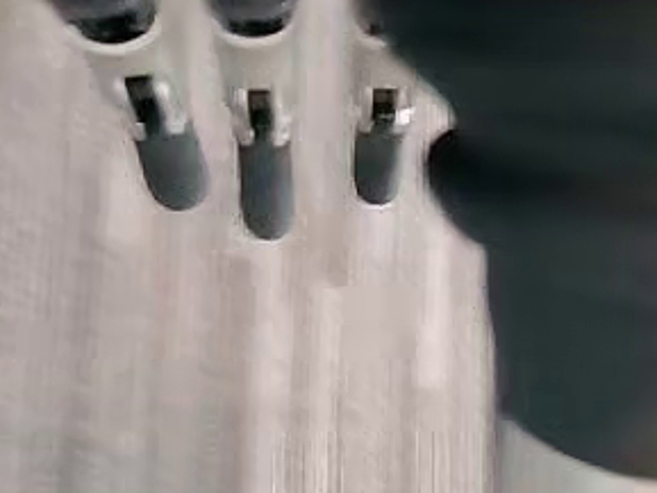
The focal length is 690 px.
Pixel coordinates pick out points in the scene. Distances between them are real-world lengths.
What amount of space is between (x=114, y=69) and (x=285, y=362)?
21.73 inches

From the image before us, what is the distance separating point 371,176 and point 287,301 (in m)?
0.526

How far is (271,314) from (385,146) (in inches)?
21.00

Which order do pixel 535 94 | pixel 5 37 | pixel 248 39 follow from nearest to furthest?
pixel 535 94 → pixel 248 39 → pixel 5 37

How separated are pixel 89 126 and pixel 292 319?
10.01 inches

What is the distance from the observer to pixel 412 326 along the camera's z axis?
0.743 metres

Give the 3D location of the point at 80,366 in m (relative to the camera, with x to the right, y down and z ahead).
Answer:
(-0.215, 0.105, 0.600)

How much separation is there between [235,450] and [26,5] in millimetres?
436

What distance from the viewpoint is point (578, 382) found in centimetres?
6.5

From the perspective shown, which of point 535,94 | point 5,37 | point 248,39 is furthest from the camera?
point 5,37

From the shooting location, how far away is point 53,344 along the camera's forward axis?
1.954 ft

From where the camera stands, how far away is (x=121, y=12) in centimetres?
11.6

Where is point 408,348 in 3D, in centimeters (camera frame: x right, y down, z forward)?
(8.7, 11.1, 73.6)

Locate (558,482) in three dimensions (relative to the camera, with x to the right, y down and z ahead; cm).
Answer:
(2.3, 2.3, 6.5)

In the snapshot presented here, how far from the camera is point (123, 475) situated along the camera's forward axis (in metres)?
0.595

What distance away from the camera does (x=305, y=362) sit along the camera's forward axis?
68.6 cm

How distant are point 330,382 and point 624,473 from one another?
639 millimetres

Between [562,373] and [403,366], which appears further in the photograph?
[403,366]

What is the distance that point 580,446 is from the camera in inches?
2.54

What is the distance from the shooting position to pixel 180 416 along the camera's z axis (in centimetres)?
62.6

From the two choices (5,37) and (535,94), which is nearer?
(535,94)

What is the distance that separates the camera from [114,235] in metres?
0.638
